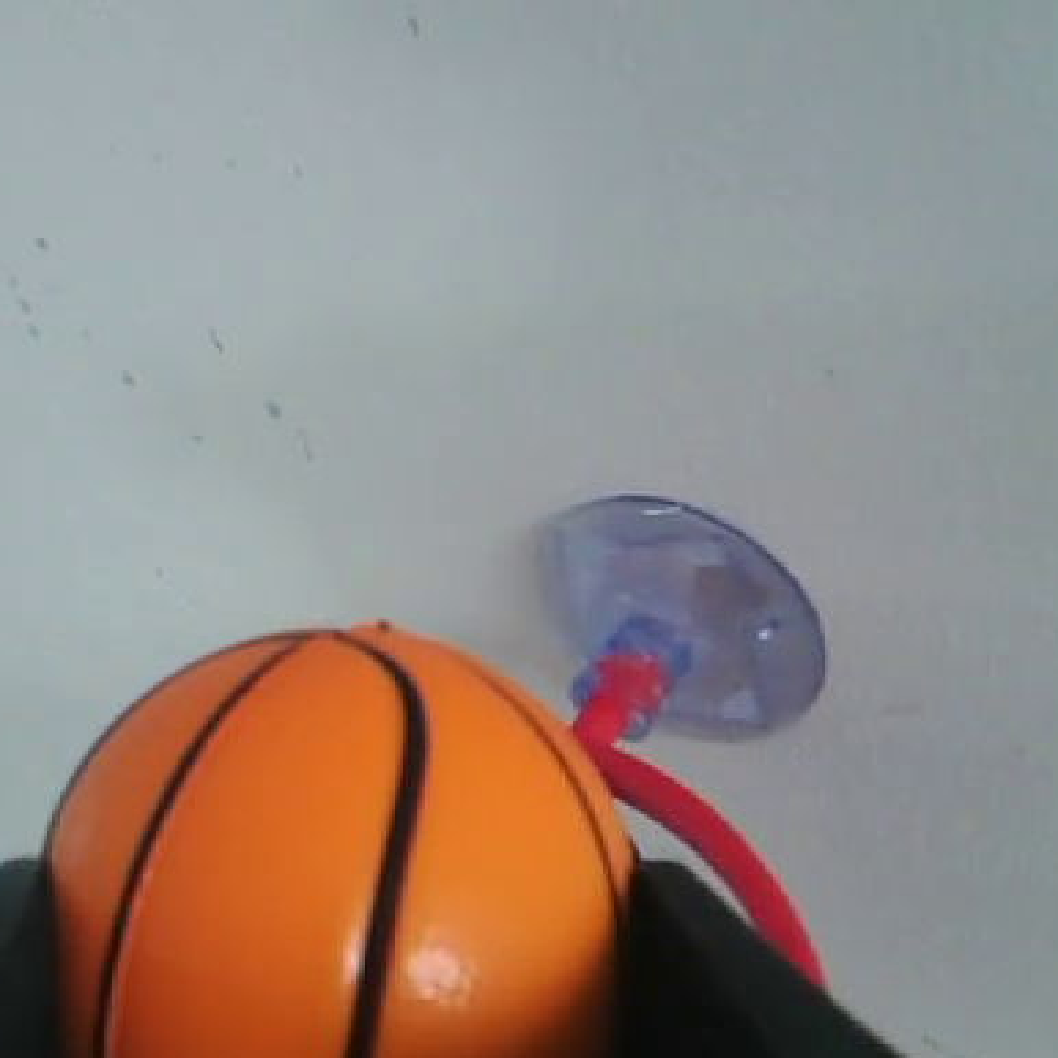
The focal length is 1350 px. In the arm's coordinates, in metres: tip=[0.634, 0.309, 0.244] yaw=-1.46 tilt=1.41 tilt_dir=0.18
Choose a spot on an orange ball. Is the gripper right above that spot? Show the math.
Orange ball: at (341, 960)
Where the gripper would land: (340, 958)
Gap right in the picture ≈ 0.005 m
Gap up in the picture ≈ -0.017 m
Picture right, in the arm's axes = (cos(yaw), sin(yaw)) = (cos(-1.46), sin(-1.46)) = (0.111, -0.994)
Picture up, in the arm's axes = (-sin(yaw), cos(yaw)) = (0.994, 0.111)
Move = gap right · picture right + gap up · picture up = 0.005 · (0.111, -0.994) + (-0.017) · (0.994, 0.111) = (-0.016, -0.007) m
Goal = tip + move = (0.634, 0.309) + (-0.016, -0.007) = (0.618, 0.302) m
Distance to move = √((-0.016)² + (-0.007)²) = 0.017 m
Lined up (within 0.02 m)? 0.017 < 0.02, so yes
